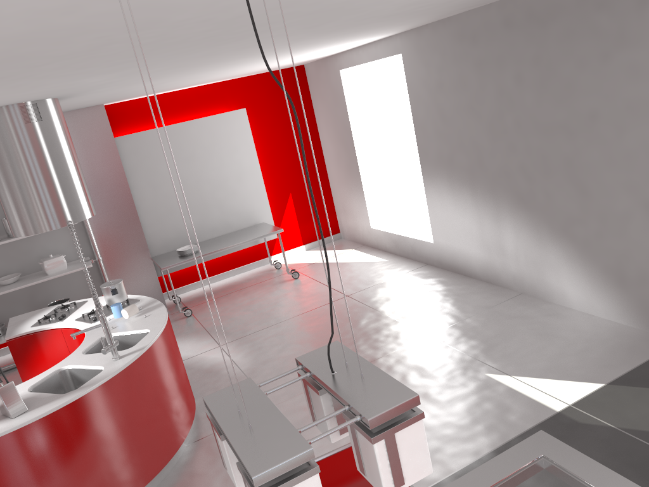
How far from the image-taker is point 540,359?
417cm

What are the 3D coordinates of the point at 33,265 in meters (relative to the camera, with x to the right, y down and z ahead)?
(-3.39, 0.25, 6.55)

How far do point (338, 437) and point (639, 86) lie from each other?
141 inches

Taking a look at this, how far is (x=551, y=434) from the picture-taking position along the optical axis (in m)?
3.37

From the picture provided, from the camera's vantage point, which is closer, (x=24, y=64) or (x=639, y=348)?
(x=24, y=64)

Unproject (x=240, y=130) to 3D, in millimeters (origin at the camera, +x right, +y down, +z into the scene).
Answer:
(-1102, -1477, 7378)

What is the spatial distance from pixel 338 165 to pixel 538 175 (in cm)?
367

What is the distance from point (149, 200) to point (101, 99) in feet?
5.41

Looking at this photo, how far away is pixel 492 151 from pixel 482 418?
2508 mm

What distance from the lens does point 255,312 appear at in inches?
251

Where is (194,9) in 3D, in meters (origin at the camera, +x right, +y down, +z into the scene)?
(-0.46, -0.83, 2.00)

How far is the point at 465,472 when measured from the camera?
321cm

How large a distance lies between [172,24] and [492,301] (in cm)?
404

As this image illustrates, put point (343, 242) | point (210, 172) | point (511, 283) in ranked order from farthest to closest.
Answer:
point (343, 242), point (210, 172), point (511, 283)

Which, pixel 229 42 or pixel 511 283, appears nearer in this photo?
pixel 229 42

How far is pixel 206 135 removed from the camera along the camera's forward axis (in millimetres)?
7194

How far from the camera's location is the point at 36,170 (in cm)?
418

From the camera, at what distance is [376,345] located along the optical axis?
496cm

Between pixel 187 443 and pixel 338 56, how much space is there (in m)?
4.94

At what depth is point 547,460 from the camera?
5.76 ft

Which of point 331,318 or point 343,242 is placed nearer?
point 331,318

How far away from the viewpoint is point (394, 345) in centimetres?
489

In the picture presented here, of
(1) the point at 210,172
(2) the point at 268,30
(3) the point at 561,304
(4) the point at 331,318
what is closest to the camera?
(4) the point at 331,318
